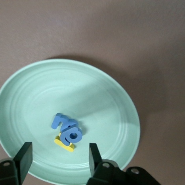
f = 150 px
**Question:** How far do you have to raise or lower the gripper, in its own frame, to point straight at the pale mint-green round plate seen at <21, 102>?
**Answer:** Moving 48 mm up aligns it.

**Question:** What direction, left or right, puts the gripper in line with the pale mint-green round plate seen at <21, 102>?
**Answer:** left

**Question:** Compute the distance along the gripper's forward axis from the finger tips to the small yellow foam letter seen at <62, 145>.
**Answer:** Looks like 68 mm.

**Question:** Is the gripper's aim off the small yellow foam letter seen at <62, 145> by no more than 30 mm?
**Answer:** Yes.

